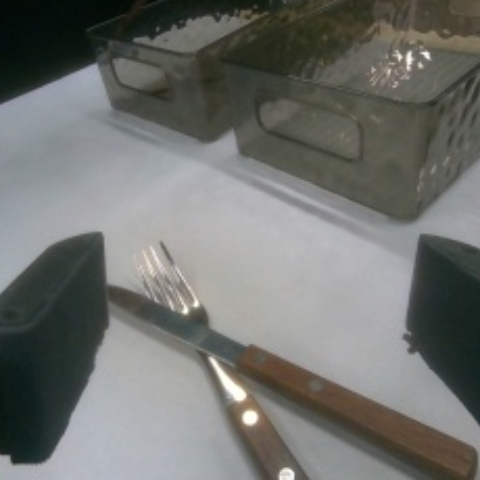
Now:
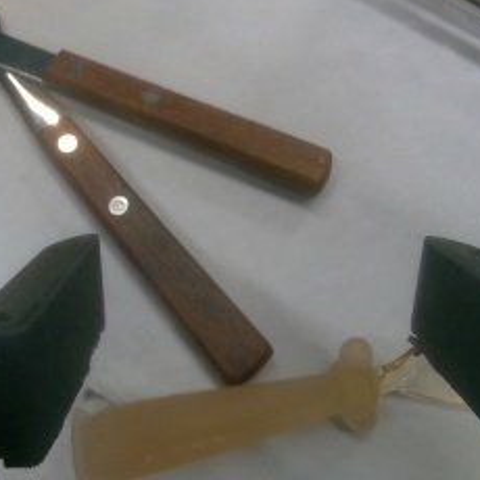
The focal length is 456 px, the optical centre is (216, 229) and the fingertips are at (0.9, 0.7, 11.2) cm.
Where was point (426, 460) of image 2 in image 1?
out of view
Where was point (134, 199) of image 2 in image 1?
[299, 472]
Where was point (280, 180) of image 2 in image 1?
[428, 470]
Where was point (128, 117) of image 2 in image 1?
[296, 400]
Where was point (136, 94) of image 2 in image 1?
[304, 383]
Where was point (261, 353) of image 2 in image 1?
out of view
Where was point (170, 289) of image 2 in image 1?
out of view
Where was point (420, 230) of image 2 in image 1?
out of view
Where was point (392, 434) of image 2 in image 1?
out of view
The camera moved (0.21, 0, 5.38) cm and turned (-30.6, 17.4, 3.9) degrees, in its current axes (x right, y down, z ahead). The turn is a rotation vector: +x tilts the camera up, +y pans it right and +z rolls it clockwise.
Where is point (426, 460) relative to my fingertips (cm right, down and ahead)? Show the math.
Match in image 1: out of view, so can't triangulate
Depth ≈ 12.7 cm
Right of the camera = (x - centre x) × depth / focal length = (426 - 216) × 12.7 / 456 = 5.8 cm
Down from the camera = (y - centre y) × depth / focal length = (460 - 229) × 12.7 / 456 = 6.4 cm
Offset = (right, down, depth) - fingertips = (5.8, 6.4, 12.7) - (0.9, 0.7, 11.2) = (4.9, 5.7, 1.5) cm
Between the fingers? no
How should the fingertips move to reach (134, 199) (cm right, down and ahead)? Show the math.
Match in image 1: (299, 472)
Lens distortion: small
Corrected for the turn = (299, 472) rotated by (30.6, -17.4, -3.9) degrees = (161, 206)
Disparity in x = 161 - 134 = 27 px
Pixels from centre = 161 - 216 = -55 px
Depth = (focal length × move right - pixels from centre × move ahead) / disparity = (456 × 0.21 - (-55) × 5.38) / 27 = (95.76 - (-295.9)) / 27 = 391.66 / 27 = 14.5 cm
Right of the camera = (x - centre x) × depth / focal length = (134 - 216) × 14.5 / 456 = -2.6 cm
Down from the camera = (y - centre y) × depth / focal length = (199 - 229) × 14.5 / 456 = -1.0 cm
Offset = (right, down, depth) - fingertips = (-2.6, -1.0, 14.5) - (0.9, 0.7, 11.2) = (-3.5, -1.7, 3.3) cm
Between the fingers? no
